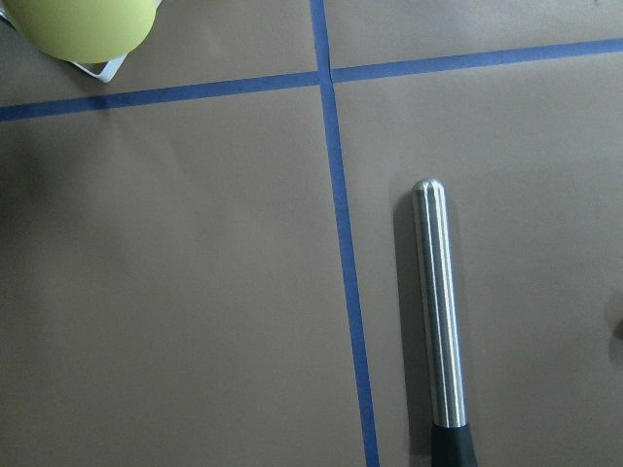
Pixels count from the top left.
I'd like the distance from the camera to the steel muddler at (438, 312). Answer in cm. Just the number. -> 31.8
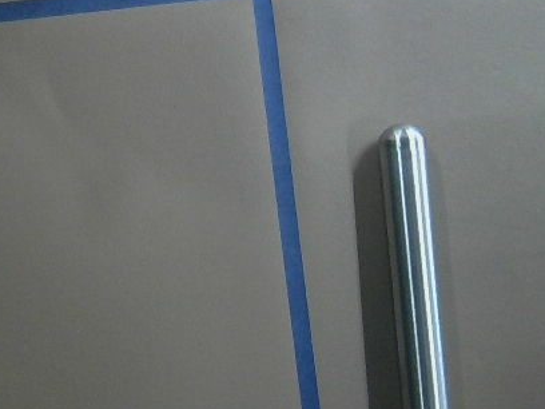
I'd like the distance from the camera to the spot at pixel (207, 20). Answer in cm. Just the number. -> 31.9
